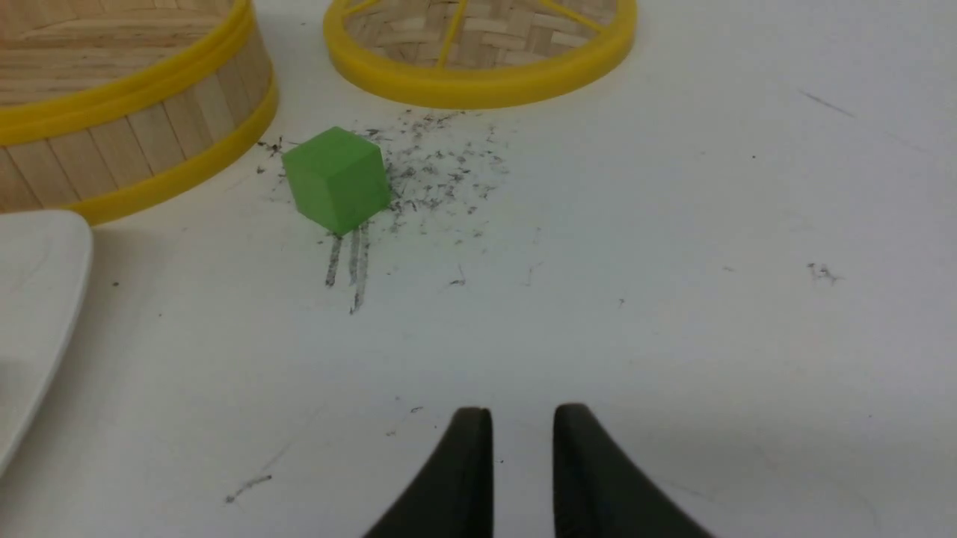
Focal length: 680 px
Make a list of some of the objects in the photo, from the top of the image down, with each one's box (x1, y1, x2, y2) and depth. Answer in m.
- round bamboo basket: [0, 0, 277, 224]; 0.321 m
- round bamboo basket: [324, 0, 638, 108]; 0.423 m
- green cube: [283, 127, 391, 235]; 0.314 m
- white plate: [0, 211, 93, 474]; 0.308 m

